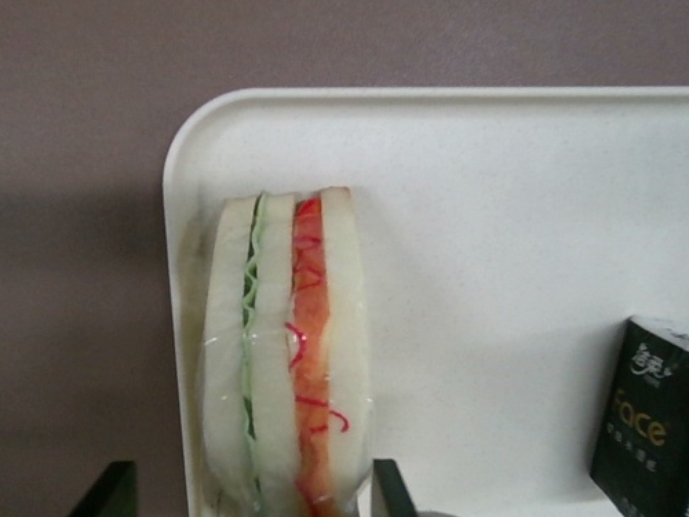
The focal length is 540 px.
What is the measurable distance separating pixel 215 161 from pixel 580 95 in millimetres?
142

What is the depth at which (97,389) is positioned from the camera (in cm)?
21.4

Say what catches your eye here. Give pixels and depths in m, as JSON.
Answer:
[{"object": "sandwich", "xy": [290, 341], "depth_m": 0.148}, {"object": "cream tray", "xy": [546, 203], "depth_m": 0.214}]

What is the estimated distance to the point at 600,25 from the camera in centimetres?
20.6

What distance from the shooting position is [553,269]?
0.718ft

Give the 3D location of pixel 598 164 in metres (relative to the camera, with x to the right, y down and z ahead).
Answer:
(0.100, -0.037, 0.213)

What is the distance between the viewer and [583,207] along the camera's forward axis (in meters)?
0.22

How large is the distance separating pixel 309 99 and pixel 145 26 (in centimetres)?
6.5

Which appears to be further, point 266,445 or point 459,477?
point 459,477

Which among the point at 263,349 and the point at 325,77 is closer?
the point at 263,349

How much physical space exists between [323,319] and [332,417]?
2.7 centimetres

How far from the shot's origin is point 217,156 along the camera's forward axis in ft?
0.66

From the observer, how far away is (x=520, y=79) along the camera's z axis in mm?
207

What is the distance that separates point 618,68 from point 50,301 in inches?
9.42

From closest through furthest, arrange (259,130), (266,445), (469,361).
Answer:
(266,445) → (259,130) → (469,361)

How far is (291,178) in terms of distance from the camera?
0.670 feet

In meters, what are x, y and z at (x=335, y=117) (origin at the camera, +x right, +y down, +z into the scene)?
(-0.004, -0.053, 0.202)

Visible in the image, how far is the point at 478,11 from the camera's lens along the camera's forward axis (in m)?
0.20
